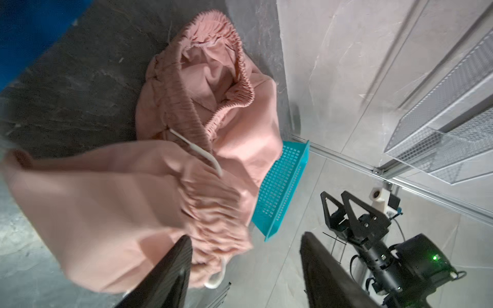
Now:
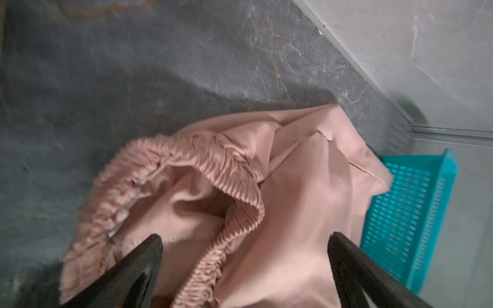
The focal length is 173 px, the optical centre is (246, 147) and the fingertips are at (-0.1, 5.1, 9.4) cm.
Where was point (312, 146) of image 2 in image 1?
[270, 84]
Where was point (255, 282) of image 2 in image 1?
[240, 140]
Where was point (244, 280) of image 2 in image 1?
[234, 138]
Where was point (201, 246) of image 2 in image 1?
[207, 114]
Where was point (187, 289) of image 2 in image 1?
[209, 125]
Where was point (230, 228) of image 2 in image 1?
[232, 101]
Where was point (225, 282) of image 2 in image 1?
[220, 140]
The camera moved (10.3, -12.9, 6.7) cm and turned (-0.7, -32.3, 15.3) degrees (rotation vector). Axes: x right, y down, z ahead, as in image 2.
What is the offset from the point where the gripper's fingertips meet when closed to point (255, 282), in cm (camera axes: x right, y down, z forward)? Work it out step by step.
In image 1: (240, 140)
Lens distortion: small
Without the rotation = (240, 140) rotated by (0.7, 32.3, -15.3) degrees = (343, 124)
Shift in y = 124 − 282 = -158 px
Pixels from centre = 124 − 147 = -23 px
Depth = (focal length × move down − pixels from centre × move ahead) / shift = (173 × (-12.9) − (-23) × 6.7) / (-158) = (-2231.7 − (-154.1)) / (-158) = -2077.6 / (-158) = 13.1 cm
Right of the camera ≈ 0.7 cm
Down from the camera ≈ 9.5 cm
Offset = (right, down, depth) − fingertips = (0.7, 9.5, 13.1) − (-0.1, 5.1, 9.4) = (0.8, 4.4, 3.7) cm
Between the fingers? no
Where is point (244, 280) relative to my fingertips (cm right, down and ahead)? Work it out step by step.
In image 1: (234, 138)
Lens distortion: small
Without the rotation = (234, 138) rotated by (0.7, 32.3, -15.3) degrees = (335, 124)
Shift in y = 124 − 280 = -156 px
Pixels from centre = 124 − 147 = -23 px
Depth = (focal length × move down − pixels from centre × move ahead) / shift = (173 × (-12.9) − (-23) × 6.7) / (-156) = (-2231.7 − (-154.1)) / (-156) = -2077.6 / (-156) = 13.3 cm
Right of the camera ≈ -0.1 cm
Down from the camera ≈ 9.6 cm
Offset = (right, down, depth) − fingertips = (-0.1, 9.6, 13.3) − (-0.1, 5.1, 9.4) = (0.0, 4.5, 3.9) cm
Between the fingers? no
